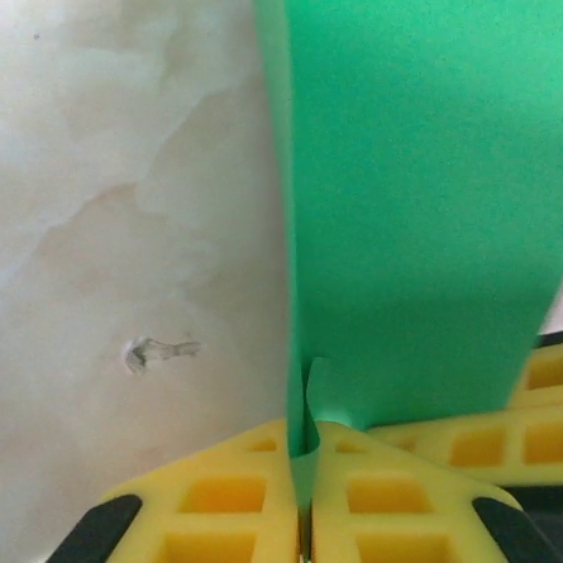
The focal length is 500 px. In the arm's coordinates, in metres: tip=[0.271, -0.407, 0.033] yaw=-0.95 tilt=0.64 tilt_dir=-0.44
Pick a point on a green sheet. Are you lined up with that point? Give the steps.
Green sheet: pixel (458, 98)
Spot straight below the gripper: (266, 412)
Error right in the picture ≈ 0.019 m
Error up in the picture ≈ 0.063 m
Picture right, in the arm's axes = (cos(yaw), sin(yaw)) = (cos(-0.95), sin(-0.95)) = (0.582, -0.813)
Picture up, in the arm's axes = (-sin(yaw), cos(yaw)) = (0.813, 0.582)
Move = error right × picture right + error up × picture up = 0.019 × (0.582, -0.813) + 0.063 × (0.813, 0.582) = (0.062, 0.021) m
Goal = tip + move = (0.271, -0.407) + (0.062, 0.021) = (0.333, -0.386) m
Length of the move = √(0.062² + 0.021²) = 0.065 m
Lined up (within 0.02 m)? 0.065 ≥ 0.02, so no
